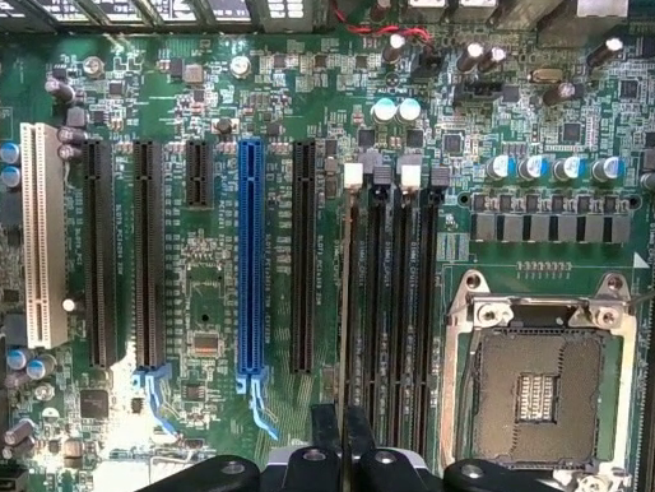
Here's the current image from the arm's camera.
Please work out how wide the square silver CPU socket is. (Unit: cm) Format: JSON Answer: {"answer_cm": 7.5}
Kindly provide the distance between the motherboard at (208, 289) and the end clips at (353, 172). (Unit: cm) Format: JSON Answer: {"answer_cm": 7.4}
